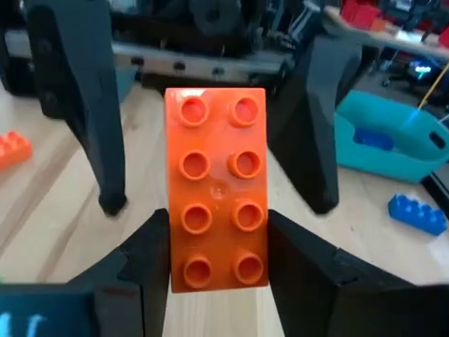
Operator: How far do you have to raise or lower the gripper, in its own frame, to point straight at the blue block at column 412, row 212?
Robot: Down by 13.3 cm.
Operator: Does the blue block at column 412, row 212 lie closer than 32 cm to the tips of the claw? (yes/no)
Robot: No.
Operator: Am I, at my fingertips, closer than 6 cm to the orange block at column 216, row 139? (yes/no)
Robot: Yes.
